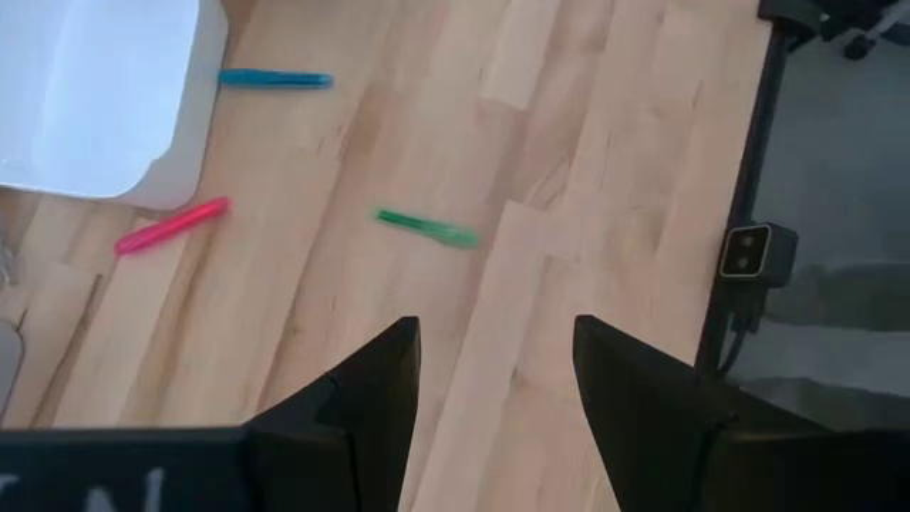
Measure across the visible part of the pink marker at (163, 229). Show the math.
Physical size ~ 9.0 cm
Opposite edges: (116, 249), (229, 202)
Size in pixels = sqrt((229 - 116)**2 + (249 - 202)**2) = 122 px
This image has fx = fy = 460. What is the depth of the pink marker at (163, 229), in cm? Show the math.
Depth = focal length * physical size / size in pixels = 460 * 9.0 / 122 = 33.9 cm
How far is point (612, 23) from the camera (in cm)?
41.7
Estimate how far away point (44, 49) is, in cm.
35.3
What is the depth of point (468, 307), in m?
0.377
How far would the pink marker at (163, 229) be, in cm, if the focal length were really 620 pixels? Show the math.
Depth = focal length * physical size / size in pixels = 620 * 9.0 / 122 = 45.7 cm
